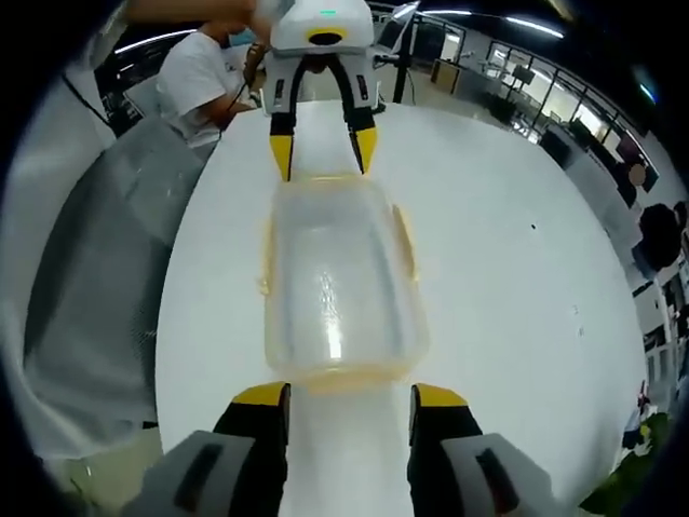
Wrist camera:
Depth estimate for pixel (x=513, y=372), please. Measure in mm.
That's 183 mm.

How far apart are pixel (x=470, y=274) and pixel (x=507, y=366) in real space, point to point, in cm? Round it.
Straight line: 12 cm.

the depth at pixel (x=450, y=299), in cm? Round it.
I'd estimate 23 cm.

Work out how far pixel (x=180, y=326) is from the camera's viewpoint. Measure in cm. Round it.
I'd say 20 cm.

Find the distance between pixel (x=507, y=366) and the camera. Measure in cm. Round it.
19 cm.

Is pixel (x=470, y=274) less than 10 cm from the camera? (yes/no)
No.

